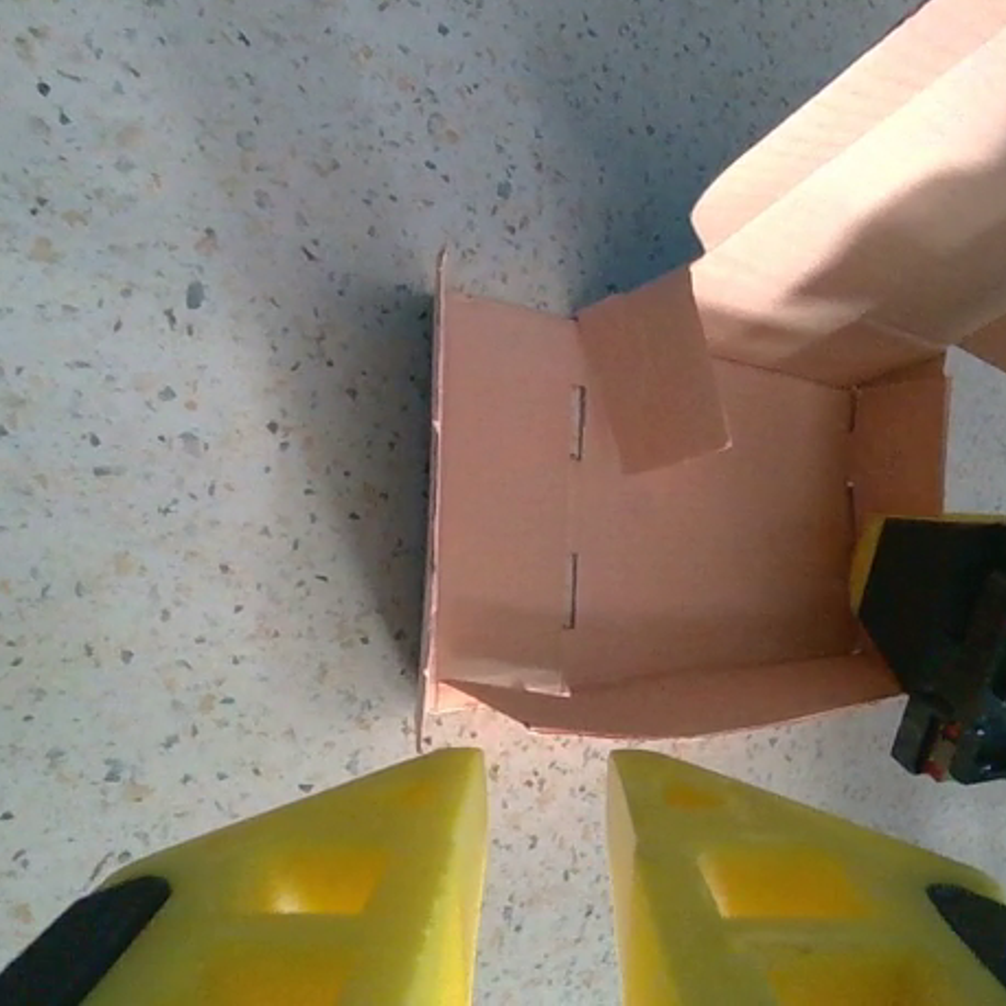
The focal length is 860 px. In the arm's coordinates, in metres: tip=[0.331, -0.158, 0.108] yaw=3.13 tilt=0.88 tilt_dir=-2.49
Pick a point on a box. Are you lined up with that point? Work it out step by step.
Box: pixel (662, 463)
Going straight down, the gripper lands at: (200, 663)
Offset right in the picture ~ 0.117 m
Offset up in the picture ~ 0.041 m
Picture right, in the arm's axes = (cos(yaw), sin(yaw)) = (cos(3.13), sin(3.13)) = (-1.000, 0.012)
Picture up, in the arm's axes = (-sin(yaw), cos(yaw)) = (-0.012, -1.000)
Move = offset right * picture right + offset up * picture up = 0.117 * (-1.000, 0.012) + 0.041 * (-0.012, -1.000) = (-0.117, -0.040) m
Goal = tip + move = (0.331, -0.158) + (-0.117, -0.040) = (0.214, -0.198) m
Distance to move = sqrt((-0.117)**2 + (-0.040)**2) = 0.124 m
Lined up (within 0.02 m)? 0.124 >= 0.02, so no
